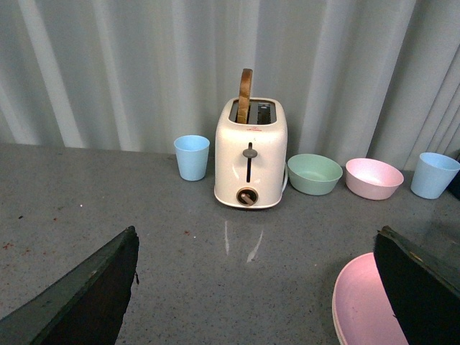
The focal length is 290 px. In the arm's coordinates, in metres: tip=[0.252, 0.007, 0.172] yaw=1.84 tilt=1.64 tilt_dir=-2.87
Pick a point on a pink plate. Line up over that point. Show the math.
Pink plate: at (364, 320)
Spot straight below the gripper: below the picture
Error right in the picture ≈ 0.170 m
Error up in the picture ≈ 0.161 m
Picture right, in the arm's axes = (cos(yaw), sin(yaw)) = (cos(1.84), sin(1.84)) = (-0.266, 0.964)
Picture up, in the arm's axes = (-sin(yaw), cos(yaw)) = (-0.964, -0.266)
Move = error right × picture right + error up × picture up = 0.170 × (-0.266, 0.964) + 0.161 × (-0.964, -0.266) = (-0.200, 0.121) m
Target = tip + move = (0.252, 0.007) + (-0.200, 0.121) = (0.052, 0.128) m
Length of the move = √((-0.200)² + 0.121²) = 0.234 m
Lined up before the move (within 0.02 m)? 0.234 ≥ 0.02, so no
